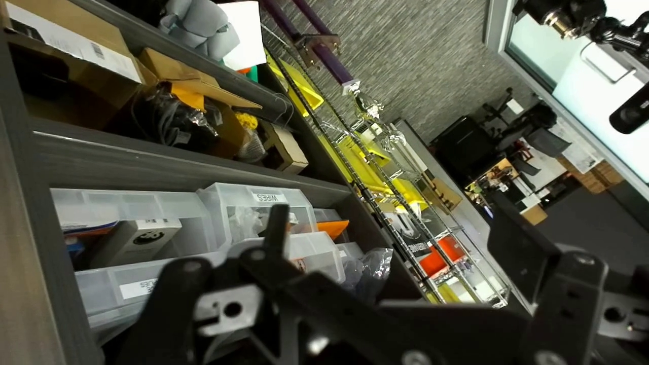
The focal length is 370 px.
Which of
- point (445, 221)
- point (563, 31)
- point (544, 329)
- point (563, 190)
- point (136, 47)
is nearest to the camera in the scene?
point (544, 329)

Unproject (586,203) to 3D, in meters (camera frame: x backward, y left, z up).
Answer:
(-4.772, -3.349, -0.263)

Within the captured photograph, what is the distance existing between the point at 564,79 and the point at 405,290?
9.271ft

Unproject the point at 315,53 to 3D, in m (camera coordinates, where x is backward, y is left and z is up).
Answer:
(-1.633, 0.041, 0.565)

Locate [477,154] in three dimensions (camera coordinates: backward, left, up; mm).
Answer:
(-5206, -2131, 395)

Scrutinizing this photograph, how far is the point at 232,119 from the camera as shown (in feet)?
3.148

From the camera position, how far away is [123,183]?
1.805 feet

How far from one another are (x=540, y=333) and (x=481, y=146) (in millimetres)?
5586

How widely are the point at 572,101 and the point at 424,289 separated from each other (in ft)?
9.182

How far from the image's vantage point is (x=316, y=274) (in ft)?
0.317

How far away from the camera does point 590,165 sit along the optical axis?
4.588 meters

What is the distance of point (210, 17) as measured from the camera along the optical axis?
39.84 inches

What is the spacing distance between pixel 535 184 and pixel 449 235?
2780mm

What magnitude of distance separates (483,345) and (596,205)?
5745mm

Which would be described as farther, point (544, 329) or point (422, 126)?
point (422, 126)

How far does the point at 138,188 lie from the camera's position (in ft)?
1.895

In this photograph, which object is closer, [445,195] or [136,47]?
[136,47]

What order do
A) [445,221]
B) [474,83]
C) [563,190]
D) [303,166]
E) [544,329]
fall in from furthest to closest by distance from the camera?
[563,190] > [474,83] > [445,221] > [303,166] > [544,329]

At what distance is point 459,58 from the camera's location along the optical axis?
3683mm

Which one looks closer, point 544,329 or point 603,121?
point 544,329

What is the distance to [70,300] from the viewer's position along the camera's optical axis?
314mm

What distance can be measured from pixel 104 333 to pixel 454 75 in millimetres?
4113

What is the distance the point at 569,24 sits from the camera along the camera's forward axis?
36.6 cm
